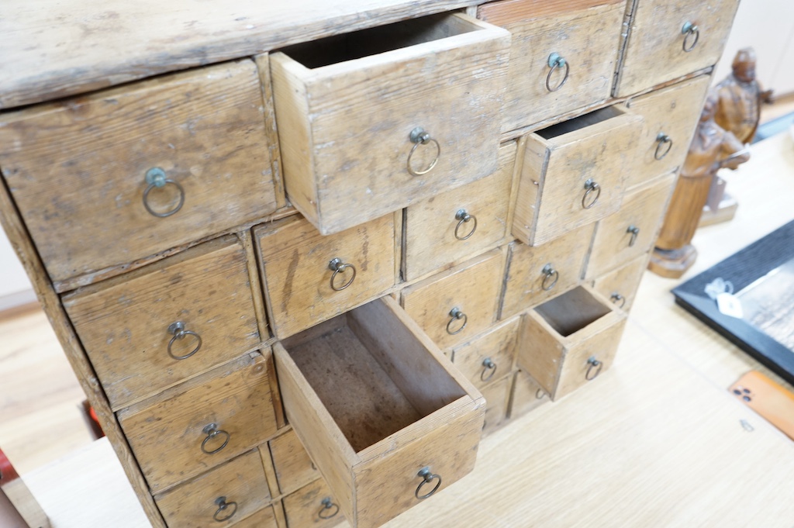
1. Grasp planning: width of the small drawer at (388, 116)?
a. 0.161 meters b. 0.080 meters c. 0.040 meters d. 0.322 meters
a. 0.161 meters
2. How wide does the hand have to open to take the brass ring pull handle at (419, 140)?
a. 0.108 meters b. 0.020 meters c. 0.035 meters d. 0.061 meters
b. 0.020 meters
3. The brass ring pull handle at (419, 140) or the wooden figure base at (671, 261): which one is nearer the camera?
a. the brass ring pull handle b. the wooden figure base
a. the brass ring pull handle
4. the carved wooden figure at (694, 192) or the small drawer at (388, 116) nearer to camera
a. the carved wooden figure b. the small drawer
b. the small drawer
